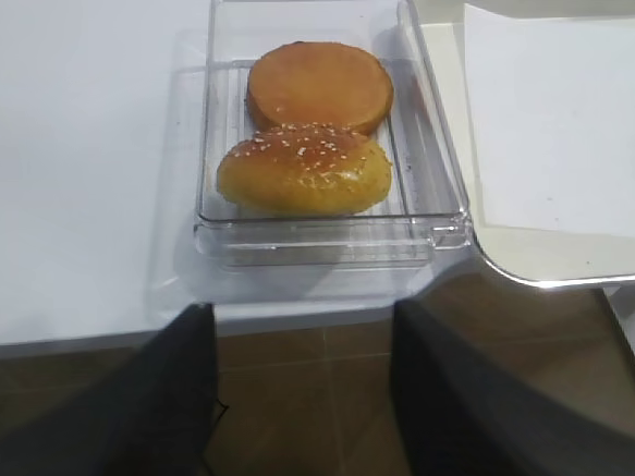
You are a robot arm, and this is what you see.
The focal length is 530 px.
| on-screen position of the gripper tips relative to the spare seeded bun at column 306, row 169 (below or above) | below |
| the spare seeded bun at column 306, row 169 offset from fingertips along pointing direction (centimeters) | 14.4 |
